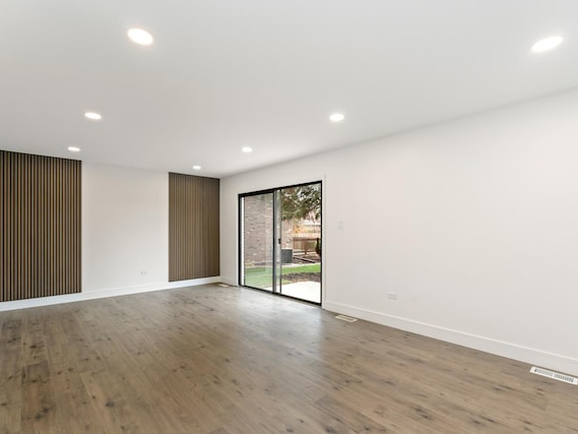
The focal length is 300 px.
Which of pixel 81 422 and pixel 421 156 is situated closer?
pixel 81 422

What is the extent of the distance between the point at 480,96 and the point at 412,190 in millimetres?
1298

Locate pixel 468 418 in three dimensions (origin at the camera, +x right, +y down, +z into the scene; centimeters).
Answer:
(123, 138, 212)

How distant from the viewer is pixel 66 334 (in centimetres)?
367

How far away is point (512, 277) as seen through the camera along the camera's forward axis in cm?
312

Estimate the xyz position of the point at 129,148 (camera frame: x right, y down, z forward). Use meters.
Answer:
(-2.49, -1.06, 4.66)

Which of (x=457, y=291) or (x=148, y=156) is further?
(x=148, y=156)

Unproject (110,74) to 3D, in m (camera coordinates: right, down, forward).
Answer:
(-1.46, -1.16, 2.43)

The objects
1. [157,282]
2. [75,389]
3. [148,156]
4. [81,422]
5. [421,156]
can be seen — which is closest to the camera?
[81,422]

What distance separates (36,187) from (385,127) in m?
5.65

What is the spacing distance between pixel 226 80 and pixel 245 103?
47 centimetres

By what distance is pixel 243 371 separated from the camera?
276 cm

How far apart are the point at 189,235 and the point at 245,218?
4.42 feet

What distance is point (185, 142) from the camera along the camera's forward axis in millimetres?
4371

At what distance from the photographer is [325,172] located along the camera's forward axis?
16.3 feet

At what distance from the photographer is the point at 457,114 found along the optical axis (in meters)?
3.41

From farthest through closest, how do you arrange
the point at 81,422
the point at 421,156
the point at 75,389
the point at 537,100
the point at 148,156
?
the point at 148,156 > the point at 421,156 > the point at 537,100 > the point at 75,389 > the point at 81,422

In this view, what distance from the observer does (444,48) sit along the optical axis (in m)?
2.15

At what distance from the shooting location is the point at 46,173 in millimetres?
5127

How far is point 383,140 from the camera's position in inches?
166

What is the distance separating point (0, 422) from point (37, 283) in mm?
3782

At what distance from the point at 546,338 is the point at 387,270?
168cm

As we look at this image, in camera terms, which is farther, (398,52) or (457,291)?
(457,291)
